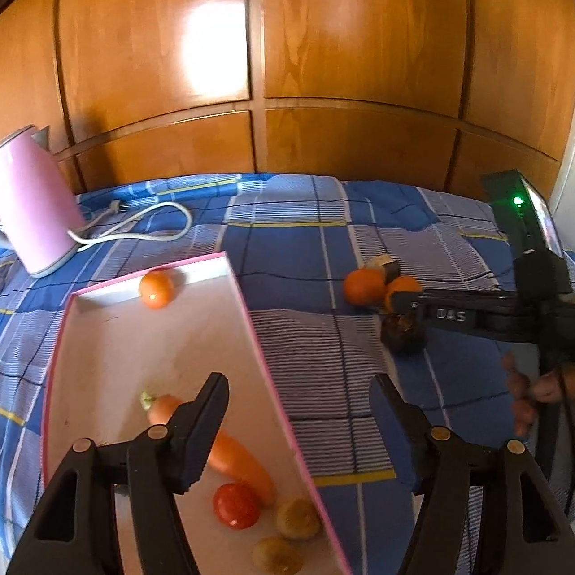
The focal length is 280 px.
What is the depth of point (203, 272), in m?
0.28
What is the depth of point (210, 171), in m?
0.45
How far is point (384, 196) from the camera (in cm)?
42.4
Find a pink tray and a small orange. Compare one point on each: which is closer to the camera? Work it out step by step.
Pink tray: pixel (116, 349), depth ≈ 22.0 cm
Small orange: pixel (363, 286), depth ≈ 25.5 cm
Compare the depths: 22.0 < 25.5
Answer: pink tray
